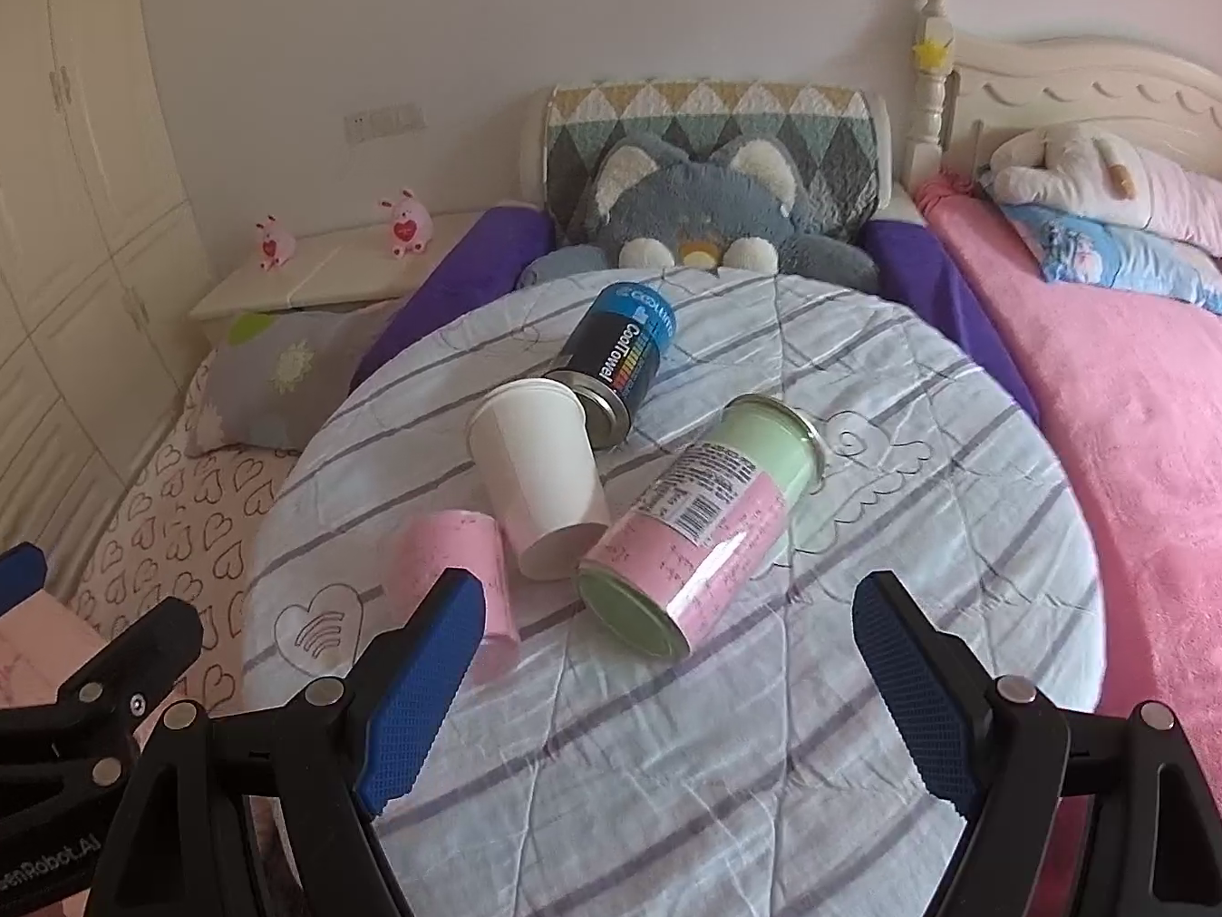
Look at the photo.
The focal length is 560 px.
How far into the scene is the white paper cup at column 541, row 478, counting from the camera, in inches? 10.7 inches
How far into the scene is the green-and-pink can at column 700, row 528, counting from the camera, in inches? 9.3 inches
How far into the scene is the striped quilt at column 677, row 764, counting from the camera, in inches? 8.5 inches
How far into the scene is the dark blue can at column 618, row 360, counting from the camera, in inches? 13.4 inches
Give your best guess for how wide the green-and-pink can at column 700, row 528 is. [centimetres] 6.4 centimetres
